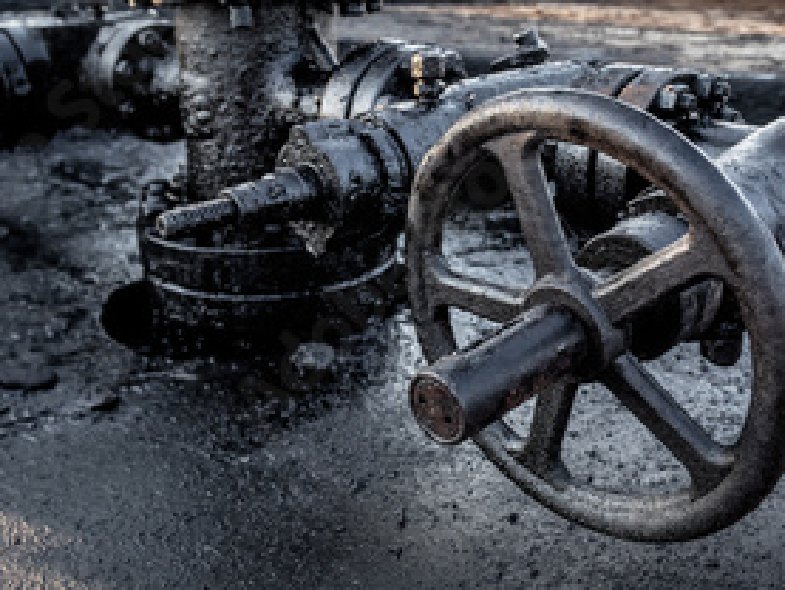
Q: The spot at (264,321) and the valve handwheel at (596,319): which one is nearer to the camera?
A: The valve handwheel at (596,319)
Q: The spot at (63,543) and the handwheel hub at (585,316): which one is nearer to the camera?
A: The handwheel hub at (585,316)
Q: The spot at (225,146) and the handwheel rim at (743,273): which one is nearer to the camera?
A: The handwheel rim at (743,273)
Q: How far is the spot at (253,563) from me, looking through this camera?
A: 108.4 cm
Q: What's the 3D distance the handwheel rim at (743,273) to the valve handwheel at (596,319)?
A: 13.1 cm
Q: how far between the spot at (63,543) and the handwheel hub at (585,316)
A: 63.3 cm
